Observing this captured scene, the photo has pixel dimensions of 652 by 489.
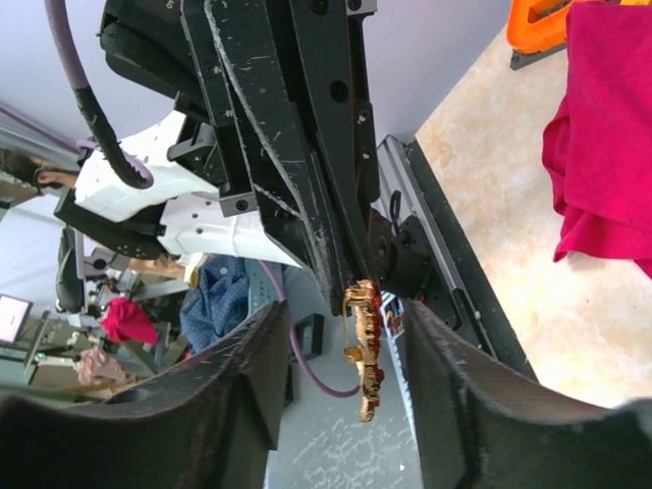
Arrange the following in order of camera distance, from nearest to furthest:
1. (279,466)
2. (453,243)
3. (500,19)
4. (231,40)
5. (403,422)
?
(231,40) < (403,422) < (453,243) < (500,19) < (279,466)

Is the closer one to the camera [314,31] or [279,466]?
[314,31]

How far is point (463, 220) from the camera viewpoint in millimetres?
552

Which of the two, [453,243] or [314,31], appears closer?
[314,31]

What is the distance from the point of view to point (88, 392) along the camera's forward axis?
3076 millimetres

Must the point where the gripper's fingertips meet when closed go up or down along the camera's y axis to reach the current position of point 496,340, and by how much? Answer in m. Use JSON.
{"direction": "down", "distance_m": 0.081}

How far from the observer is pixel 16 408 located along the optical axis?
3.6cm

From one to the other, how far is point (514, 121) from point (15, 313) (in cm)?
375.5

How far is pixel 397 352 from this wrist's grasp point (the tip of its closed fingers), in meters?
0.442

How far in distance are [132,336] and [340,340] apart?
2544mm

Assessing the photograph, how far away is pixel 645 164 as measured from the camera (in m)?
0.340

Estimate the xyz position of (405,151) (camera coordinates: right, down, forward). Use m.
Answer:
(0.138, -0.160, 0.749)

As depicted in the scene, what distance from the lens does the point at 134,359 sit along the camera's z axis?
3.758 meters

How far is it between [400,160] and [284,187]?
556 mm

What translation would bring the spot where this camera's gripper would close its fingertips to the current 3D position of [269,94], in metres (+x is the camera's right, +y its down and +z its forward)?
(-0.027, -0.077, 0.015)

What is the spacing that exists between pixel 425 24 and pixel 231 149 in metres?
0.561

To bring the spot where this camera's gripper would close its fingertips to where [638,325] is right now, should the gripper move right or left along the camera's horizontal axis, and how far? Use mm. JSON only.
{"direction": "right", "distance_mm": 246}

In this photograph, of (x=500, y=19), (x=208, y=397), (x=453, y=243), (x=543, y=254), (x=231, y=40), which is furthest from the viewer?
(x=500, y=19)

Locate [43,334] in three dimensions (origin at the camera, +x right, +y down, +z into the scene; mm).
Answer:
(-1951, 624, 3155)

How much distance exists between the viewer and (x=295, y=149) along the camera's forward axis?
160 mm

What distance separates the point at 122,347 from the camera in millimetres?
3503

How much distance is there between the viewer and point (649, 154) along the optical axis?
336 mm

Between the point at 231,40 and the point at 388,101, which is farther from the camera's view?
the point at 388,101

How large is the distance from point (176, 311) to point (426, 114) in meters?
3.188

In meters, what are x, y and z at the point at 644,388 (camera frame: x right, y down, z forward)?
(0.245, 0.111, 0.319)

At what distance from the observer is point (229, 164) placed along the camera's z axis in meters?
0.213

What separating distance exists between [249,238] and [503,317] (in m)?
0.288
